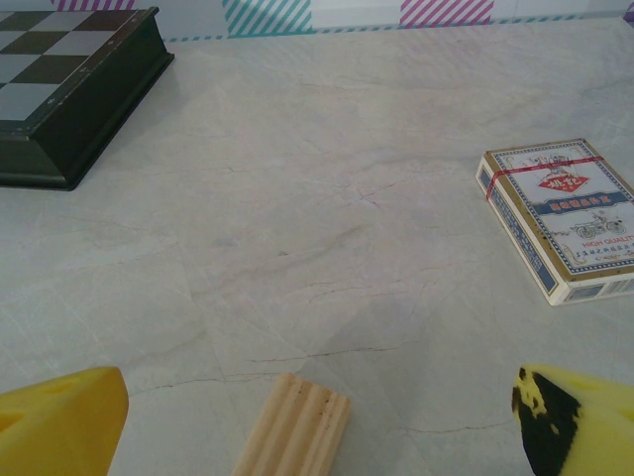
Tell me the distance from the viewpoint to pixel column 430, row 29. 14 inches
Which is closer to the camera if you compare pixel column 420, row 432 and pixel column 42, row 150? pixel column 420, row 432
Distance of pixel column 458, row 126 from the lens? 10 inches
Pixel column 491, row 88 — depth? 11 inches
Depth-wise, which is further back, pixel column 449, row 74 or pixel column 202, row 233? pixel column 449, row 74
